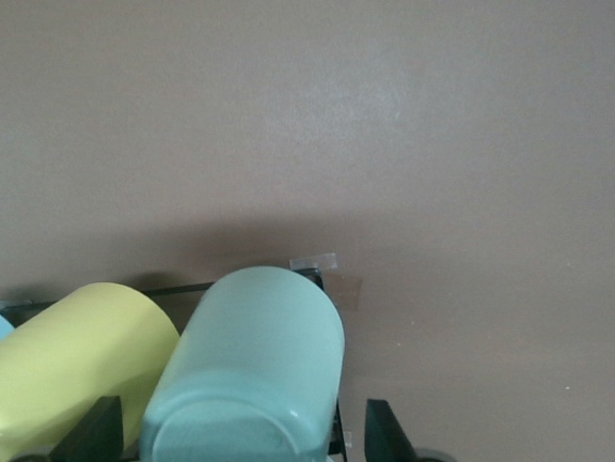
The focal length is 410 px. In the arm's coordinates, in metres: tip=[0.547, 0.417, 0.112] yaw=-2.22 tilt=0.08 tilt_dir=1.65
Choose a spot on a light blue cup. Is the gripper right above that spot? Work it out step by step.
Light blue cup: pixel (238, 417)
Going straight down, the gripper lands at: (248, 408)
Gap right in the image ~ 0.001 m
Gap up in the image ~ 0.020 m (measured parallel to the ground, though from here the point appears below the landing spot)
Image right, in the arm's axes = (cos(yaw), sin(yaw)) = (cos(-2.22), sin(-2.22)) = (-0.605, -0.797)
Image up, in the arm's axes = (-sin(yaw), cos(yaw)) = (0.797, -0.605)
Move = gap right * image right + gap up * image up = 0.001 * (-0.605, -0.797) + 0.020 * (0.797, -0.605) = (0.015, -0.013) m
New position = tip + move = (0.547, 0.417) + (0.015, -0.013) = (0.562, 0.404) m
Length of the move = sqrt(0.015**2 + (-0.013)**2) = 0.01985 m
Lined up (within 0.02 m)? 0.01985 < 0.02, so yes
